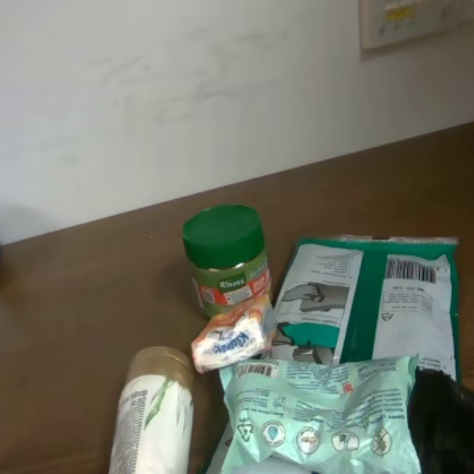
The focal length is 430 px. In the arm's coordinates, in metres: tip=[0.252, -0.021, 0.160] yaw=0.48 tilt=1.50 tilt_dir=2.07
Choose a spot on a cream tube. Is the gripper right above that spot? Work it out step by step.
Cream tube: at (156, 419)
Going straight down, the gripper lands: below the image
Offset right in the image ~ -0.051 m
Offset up in the image ~ 0.097 m
Image right, in the arm's axes = (cos(yaw), sin(yaw)) = (cos(0.48), sin(0.48)) = (0.887, 0.462)
Image up, in the arm's axes = (-sin(yaw), cos(yaw)) = (-0.462, 0.887)
Move = offset right * image right + offset up * image up = -0.051 * (0.887, 0.462) + 0.097 * (-0.462, 0.887) = (-0.090, 0.062) m
Goal = tip + move = (0.252, -0.021) + (-0.090, 0.062) = (0.162, 0.041) m
Length of the move = sqrt((-0.090)**2 + 0.062**2) = 0.109 m
Lined up (within 0.02 m)? 0.109 >= 0.02, so no
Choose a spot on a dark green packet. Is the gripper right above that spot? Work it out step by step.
Dark green packet: at (377, 296)
Going straight down, the gripper lands: below the image
Offset right in the image ~ 0.113 m
Offset up in the image ~ 0.206 m
Image right, in the arm's axes = (cos(yaw), sin(yaw)) = (cos(0.48), sin(0.48)) = (0.887, 0.462)
Image up, in the arm's axes = (-sin(yaw), cos(yaw)) = (-0.462, 0.887)
Move = offset right * image right + offset up * image up = 0.113 * (0.887, 0.462) + 0.206 * (-0.462, 0.887) = (0.005, 0.235) m
Goal = tip + move = (0.252, -0.021) + (0.005, 0.235) = (0.257, 0.214) m
Length of the move = sqrt(0.005**2 + 0.235**2) = 0.235 m
Lined up (within 0.02 m)? 0.235 >= 0.02, so no
